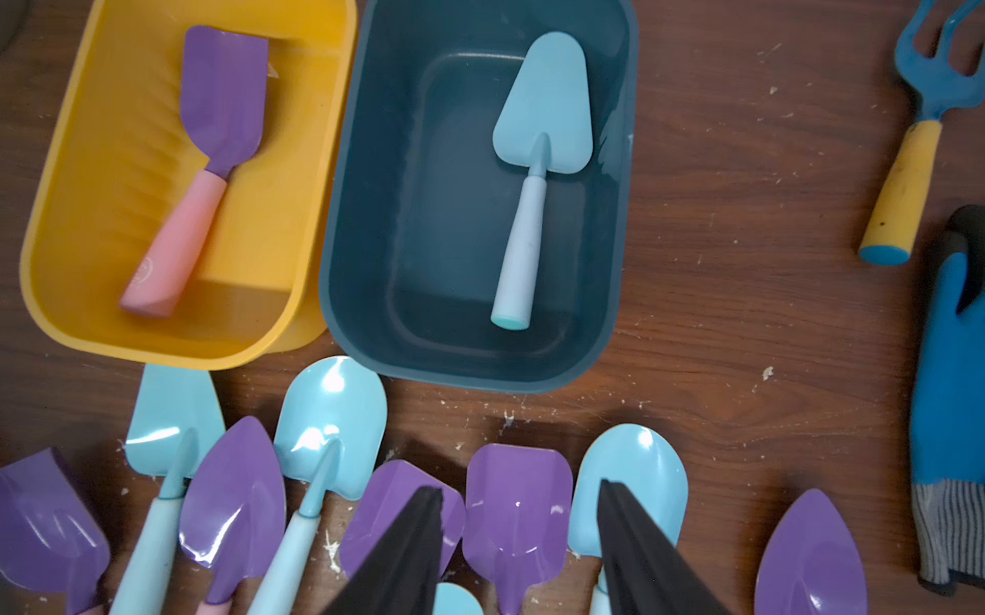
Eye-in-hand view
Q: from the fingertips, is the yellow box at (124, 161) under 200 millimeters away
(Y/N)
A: N
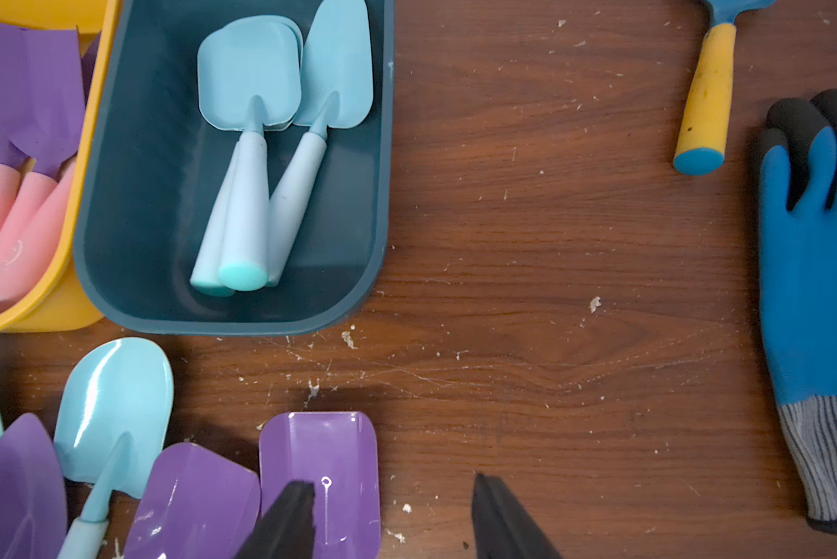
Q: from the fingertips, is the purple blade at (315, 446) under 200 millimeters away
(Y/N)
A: Y
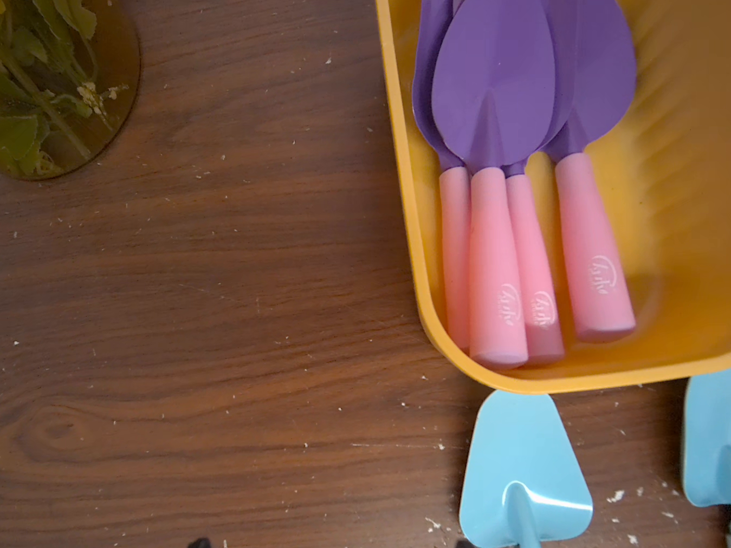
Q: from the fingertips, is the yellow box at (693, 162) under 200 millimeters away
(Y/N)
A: N
